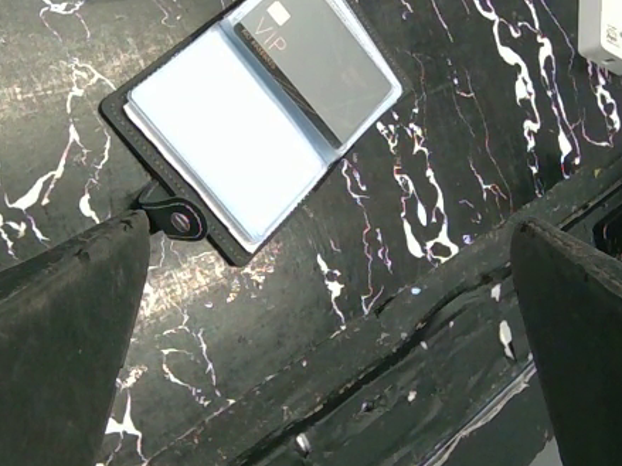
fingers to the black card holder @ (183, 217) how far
Roughly 6.1 inches.

